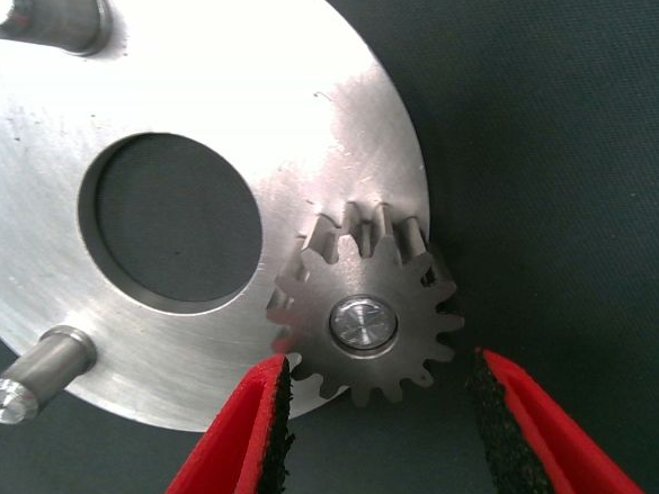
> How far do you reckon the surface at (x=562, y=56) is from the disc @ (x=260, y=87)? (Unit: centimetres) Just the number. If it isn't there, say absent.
7.2
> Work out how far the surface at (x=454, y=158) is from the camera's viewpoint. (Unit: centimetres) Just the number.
11.1
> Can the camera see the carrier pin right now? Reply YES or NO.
YES
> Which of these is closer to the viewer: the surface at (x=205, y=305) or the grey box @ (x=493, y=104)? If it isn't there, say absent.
absent
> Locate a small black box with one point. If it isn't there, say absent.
absent
